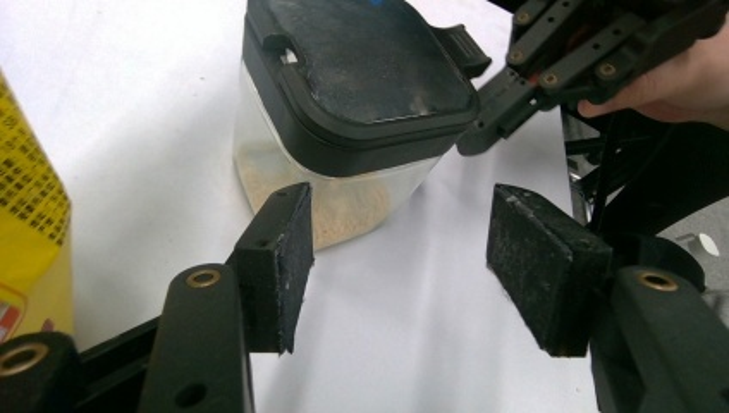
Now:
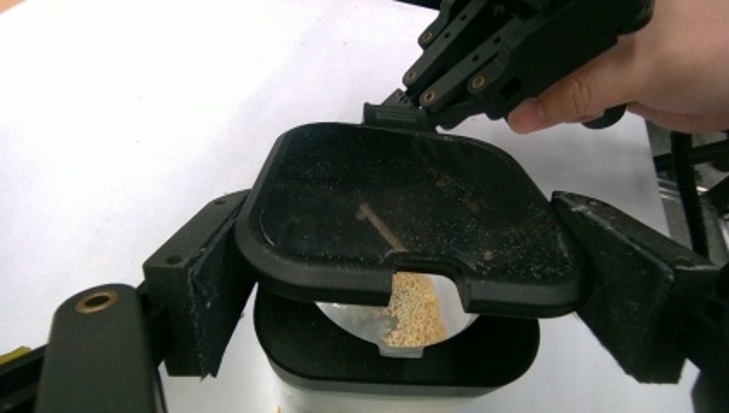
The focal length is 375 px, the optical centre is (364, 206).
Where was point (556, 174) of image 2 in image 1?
hidden
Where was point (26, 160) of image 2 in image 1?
out of view
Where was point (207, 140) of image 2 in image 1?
[178, 26]
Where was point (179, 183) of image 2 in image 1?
[151, 61]
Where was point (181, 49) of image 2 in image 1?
out of view
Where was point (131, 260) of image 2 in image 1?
[104, 125]
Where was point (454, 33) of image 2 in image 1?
moved
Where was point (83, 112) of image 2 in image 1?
out of view
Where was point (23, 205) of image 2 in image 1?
out of view
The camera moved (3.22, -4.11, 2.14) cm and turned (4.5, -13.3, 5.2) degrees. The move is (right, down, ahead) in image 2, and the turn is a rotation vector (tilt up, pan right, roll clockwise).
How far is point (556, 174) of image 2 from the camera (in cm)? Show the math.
Same point in image 1: hidden, so can't triangulate
Depth by eye ~ 24.4 cm
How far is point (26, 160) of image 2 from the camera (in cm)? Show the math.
Same point in image 1: out of view, so can't triangulate
Depth by eye ~ 21.1 cm
